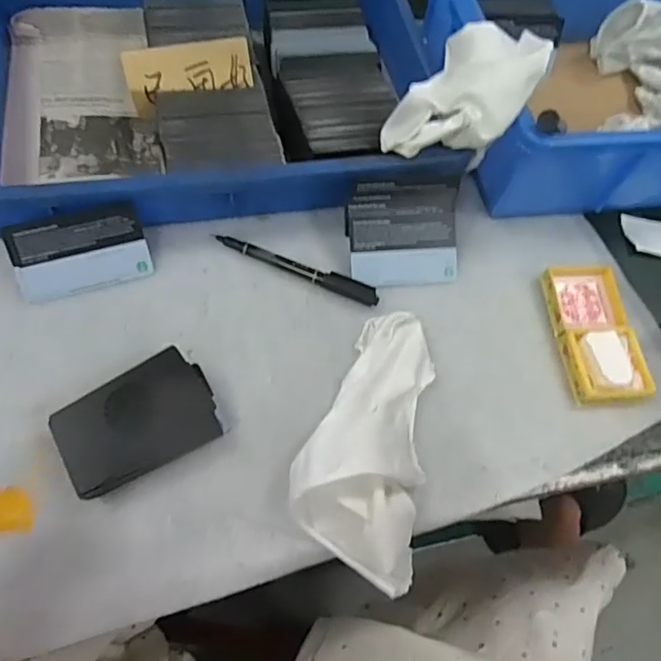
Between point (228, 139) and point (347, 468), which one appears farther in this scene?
point (228, 139)

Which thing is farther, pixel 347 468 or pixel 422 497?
pixel 422 497

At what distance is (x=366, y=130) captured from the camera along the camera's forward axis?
41.6 cm

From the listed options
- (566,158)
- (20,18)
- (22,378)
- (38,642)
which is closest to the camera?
(38,642)

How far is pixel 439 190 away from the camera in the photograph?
1.397ft

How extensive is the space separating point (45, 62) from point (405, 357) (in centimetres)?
40.0

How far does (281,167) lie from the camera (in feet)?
1.302

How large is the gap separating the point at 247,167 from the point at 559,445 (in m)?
0.292

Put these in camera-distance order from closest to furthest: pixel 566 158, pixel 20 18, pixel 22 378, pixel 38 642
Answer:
pixel 38 642 → pixel 22 378 → pixel 566 158 → pixel 20 18

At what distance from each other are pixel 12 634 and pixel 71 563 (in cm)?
4.3

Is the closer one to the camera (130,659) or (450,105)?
(450,105)

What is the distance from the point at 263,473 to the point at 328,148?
23.6 centimetres

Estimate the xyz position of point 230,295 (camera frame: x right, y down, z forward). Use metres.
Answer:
(-0.073, -0.026, 0.406)

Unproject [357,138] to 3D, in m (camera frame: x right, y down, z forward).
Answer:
(0.020, -0.144, 0.413)

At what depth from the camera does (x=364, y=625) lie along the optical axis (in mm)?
512

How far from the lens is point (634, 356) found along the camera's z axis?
41.2cm

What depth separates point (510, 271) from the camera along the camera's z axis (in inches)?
17.84

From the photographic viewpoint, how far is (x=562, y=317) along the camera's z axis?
432mm

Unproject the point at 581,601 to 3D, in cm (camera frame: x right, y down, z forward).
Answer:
(24.4, 26.4, 55.0)

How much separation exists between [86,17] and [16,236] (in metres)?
0.237

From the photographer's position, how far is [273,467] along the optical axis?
14.04 inches

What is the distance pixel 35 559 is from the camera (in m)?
0.315

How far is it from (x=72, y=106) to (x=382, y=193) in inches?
10.63
